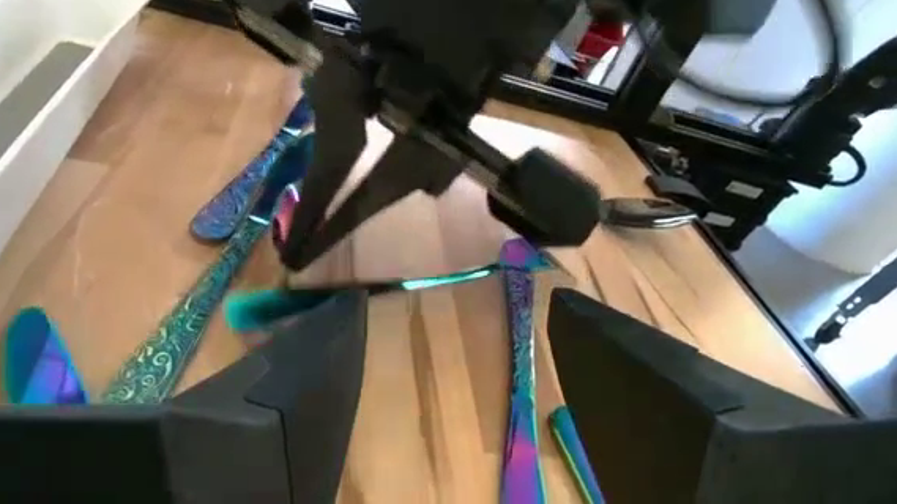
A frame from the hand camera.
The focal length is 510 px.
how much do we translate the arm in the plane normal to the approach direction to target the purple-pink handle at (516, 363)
4.2 centimeters right; 8.4 centimeters down.
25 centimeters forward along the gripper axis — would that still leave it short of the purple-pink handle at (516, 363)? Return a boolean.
False
